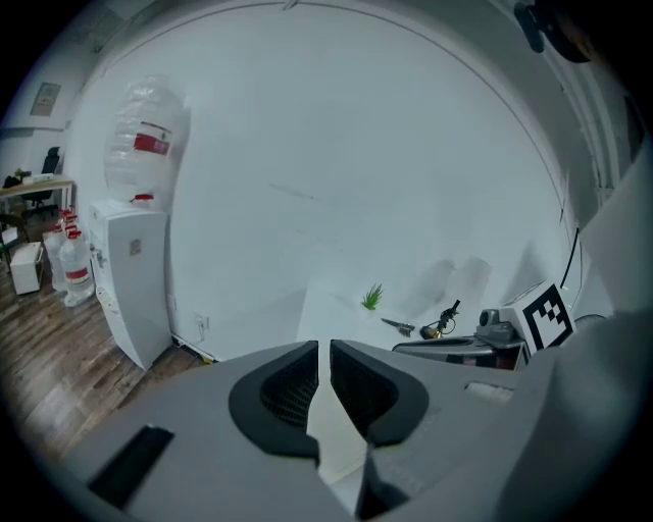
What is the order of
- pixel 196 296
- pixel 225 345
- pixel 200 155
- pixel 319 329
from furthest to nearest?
pixel 225 345
pixel 196 296
pixel 200 155
pixel 319 329

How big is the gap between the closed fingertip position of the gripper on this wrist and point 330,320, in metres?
0.349

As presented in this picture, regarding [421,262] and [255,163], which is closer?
[255,163]

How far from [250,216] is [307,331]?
425 millimetres

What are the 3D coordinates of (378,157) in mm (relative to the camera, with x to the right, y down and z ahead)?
(176, -355, 453)

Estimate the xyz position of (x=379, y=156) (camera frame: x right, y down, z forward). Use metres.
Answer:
(0.180, -0.360, 0.452)

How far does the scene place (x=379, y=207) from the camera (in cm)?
50.2

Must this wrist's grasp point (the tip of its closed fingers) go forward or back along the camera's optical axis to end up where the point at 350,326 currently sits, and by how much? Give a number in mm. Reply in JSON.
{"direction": "forward", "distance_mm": 337}

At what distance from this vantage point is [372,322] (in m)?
0.517

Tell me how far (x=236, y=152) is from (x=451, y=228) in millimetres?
875

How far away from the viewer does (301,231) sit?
1.710 feet

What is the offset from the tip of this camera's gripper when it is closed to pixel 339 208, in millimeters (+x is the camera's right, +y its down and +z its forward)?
(35, -232, 392)

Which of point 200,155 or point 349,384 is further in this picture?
point 200,155

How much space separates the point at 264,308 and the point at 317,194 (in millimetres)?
489

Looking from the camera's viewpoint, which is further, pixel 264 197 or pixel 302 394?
pixel 264 197

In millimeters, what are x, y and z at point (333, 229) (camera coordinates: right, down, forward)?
(23, -109, 522)

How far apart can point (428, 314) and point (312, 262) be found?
1.933 feet

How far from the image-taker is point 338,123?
1.375 ft

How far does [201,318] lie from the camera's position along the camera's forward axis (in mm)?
613

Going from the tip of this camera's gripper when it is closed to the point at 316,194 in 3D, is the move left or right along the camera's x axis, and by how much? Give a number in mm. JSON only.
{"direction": "left", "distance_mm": 40}

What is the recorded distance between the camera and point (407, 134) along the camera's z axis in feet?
1.393

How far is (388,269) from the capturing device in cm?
56.5

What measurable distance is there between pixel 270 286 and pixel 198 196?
1.521 ft

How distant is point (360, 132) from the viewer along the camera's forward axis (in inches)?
16.84

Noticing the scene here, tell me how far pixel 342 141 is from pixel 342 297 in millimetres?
565

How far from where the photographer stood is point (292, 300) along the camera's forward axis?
589 millimetres

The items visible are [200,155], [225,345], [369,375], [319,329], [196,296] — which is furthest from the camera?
[225,345]
